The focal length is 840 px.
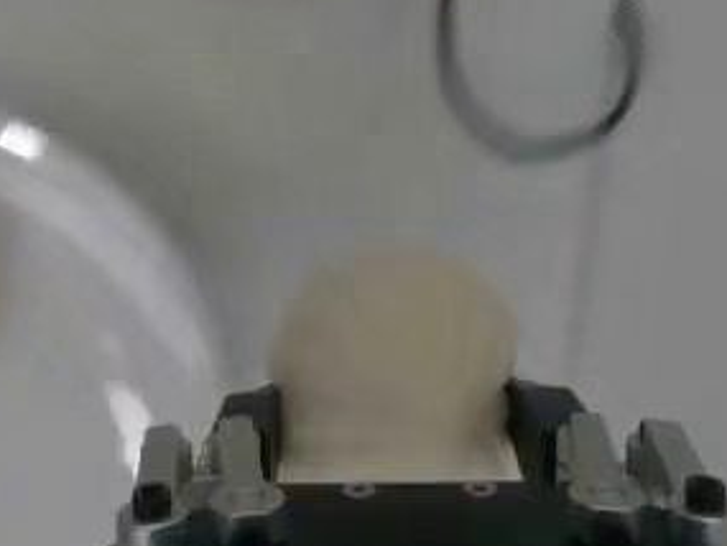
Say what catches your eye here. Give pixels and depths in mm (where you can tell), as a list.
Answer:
- bun [394, 343]
- plate [88, 238]: 387 mm

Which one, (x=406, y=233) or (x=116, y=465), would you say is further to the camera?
(x=406, y=233)

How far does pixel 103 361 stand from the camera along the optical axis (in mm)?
398

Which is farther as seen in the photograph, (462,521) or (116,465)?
(116,465)

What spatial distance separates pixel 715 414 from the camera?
1.919 feet

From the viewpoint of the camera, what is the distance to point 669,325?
0.57 meters

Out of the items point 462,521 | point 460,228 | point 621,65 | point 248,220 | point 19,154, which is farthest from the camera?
point 621,65

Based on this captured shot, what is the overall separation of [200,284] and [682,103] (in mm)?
361

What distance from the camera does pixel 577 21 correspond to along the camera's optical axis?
1.763 feet

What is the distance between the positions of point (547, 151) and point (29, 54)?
0.31 meters

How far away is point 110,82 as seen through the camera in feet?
1.34

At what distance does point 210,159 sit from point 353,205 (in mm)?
84

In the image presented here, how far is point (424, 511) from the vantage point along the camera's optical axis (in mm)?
158

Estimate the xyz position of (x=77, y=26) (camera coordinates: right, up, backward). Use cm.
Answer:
(-14.0, 12.0, -40.2)

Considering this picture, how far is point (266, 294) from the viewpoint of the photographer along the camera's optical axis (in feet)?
1.46

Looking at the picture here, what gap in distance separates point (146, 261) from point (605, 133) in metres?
0.31

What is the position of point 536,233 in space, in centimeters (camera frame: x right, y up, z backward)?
(10.7, 2.5, -52.1)

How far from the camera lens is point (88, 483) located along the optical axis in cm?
39.8
